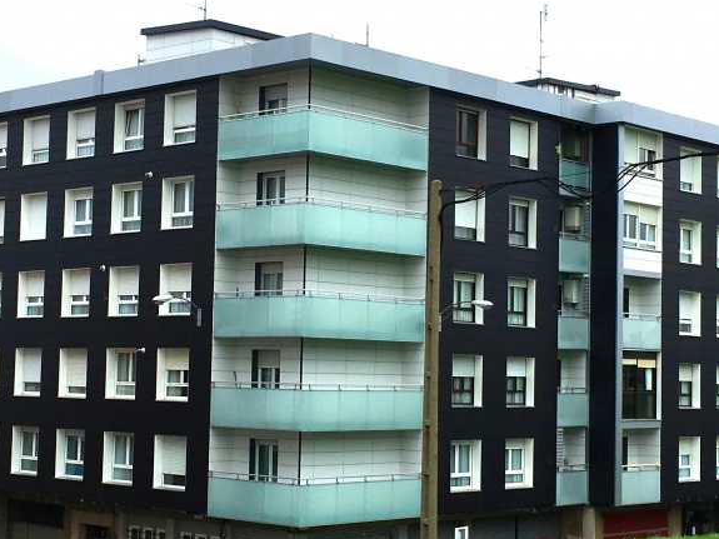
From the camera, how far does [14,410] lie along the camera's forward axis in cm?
4342

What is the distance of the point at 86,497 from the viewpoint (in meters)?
41.0

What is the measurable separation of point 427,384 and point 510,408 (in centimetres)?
2189

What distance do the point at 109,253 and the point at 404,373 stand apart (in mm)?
9659

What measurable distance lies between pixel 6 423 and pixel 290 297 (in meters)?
12.7

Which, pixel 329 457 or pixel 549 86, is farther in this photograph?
pixel 549 86

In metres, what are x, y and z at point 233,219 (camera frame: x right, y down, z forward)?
(-3.49, -1.38, 37.65)

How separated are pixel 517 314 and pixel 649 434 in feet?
24.0

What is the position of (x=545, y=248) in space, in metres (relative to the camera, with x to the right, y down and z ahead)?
(5.88, -0.67, 42.96)

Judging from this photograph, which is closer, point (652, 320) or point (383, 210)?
point (383, 210)

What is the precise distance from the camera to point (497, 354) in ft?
136

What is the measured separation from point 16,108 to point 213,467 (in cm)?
1407

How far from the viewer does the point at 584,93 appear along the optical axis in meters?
48.5

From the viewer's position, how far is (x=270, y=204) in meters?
37.4

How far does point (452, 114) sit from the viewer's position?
131 ft

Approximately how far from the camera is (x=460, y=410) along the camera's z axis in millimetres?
40214

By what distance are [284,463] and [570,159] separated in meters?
14.8

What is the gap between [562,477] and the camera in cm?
4347

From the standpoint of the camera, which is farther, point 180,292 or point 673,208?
point 673,208

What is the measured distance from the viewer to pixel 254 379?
37.9 m

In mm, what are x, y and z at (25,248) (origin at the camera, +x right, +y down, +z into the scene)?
(-10690, -681, 43562)
